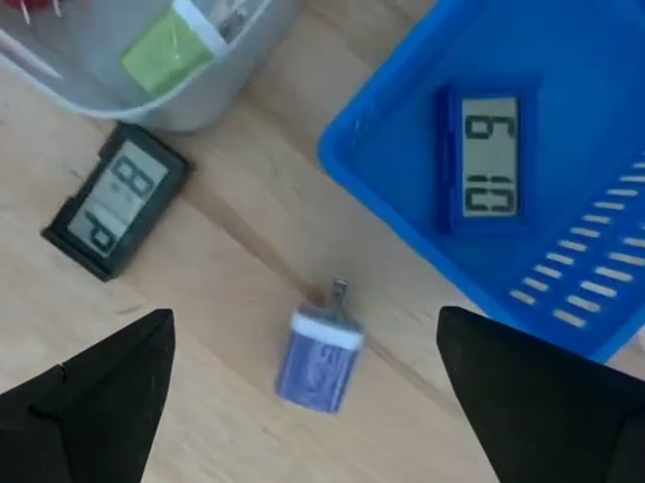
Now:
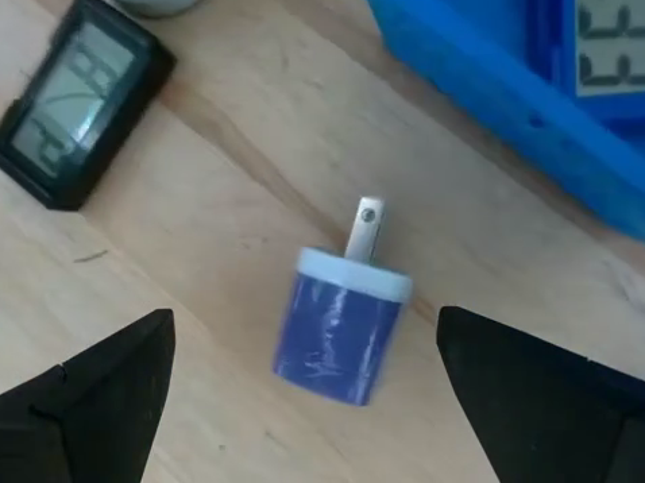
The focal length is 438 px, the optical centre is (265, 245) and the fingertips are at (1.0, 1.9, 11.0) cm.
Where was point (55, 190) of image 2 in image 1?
[107, 267]
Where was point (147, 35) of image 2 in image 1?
[178, 156]
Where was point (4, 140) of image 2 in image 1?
[62, 227]
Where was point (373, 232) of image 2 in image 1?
[341, 304]
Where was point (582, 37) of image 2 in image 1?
[466, 180]
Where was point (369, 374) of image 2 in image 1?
[339, 393]
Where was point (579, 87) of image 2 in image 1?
[464, 210]
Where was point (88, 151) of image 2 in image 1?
[132, 237]
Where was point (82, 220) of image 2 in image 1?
[121, 282]
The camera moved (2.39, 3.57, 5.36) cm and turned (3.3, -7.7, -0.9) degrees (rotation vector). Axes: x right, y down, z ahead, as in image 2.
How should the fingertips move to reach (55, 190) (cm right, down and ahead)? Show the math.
In image 1: (107, 267)
Lens distortion: small
With the camera's turn undone = (107, 267) rotated by (-3.3, 7.7, 0.9) degrees = (170, 289)
Shift in x = 170 - 55 = 115 px
Pixels from centre = 170 - 265 = -95 px
Depth = (focal length * move right - pixels from centre * move ahead) / shift = (438 * 2.39 - (-95) * 5.36) / 115 = (1046.82 - (-509.2)) / 115 = 1556.02 / 115 = 13.5 cm
Right of the camera = (x - centre x) * depth / focal length = (55 - 265) * 13.5 / 438 = -6.5 cm
Down from the camera = (y - centre y) * depth / focal length = (190 - 245) * 13.5 / 438 = -1.7 cm
Offset = (right, down, depth) - fingertips = (-6.5, -1.7, 13.5) - (1.0, 1.9, 11.0) = (-7.5, -3.6, 2.5) cm
Would closing now pinch that exact spot? no
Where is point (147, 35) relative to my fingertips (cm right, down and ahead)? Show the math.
In image 1: (178, 156)
Lens distortion: small
With the camera's turn undone = (178, 156) rotated by (-3.3, 7.7, 0.9) degrees = (240, 182)
Shift in y = 182 - 35 = 147 px
Pixels from centre = 182 - 245 = -63 px
Depth = (focal length * move down - pixels from centre * move ahead) / shift = (438 * 3.57 - (-63) * 5.36) / 147 = (1563.66 - (-337.68)) / 147 = 1901.34 / 147 = 12.9 cm
Right of the camera = (x - centre x) * depth / focal length = (147 - 265) * 12.9 / 438 = -3.5 cm
Down from the camera = (y - centre y) * depth / focal length = (35 - 245) * 12.9 / 438 = -6.2 cm
Offset = (right, down, depth) - fingertips = (-3.5, -6.2, 12.9) - (1.0, 1.9, 11.0) = (-4.5, -8.1, 1.9) cm
Would closing now pinch that exact spot? no
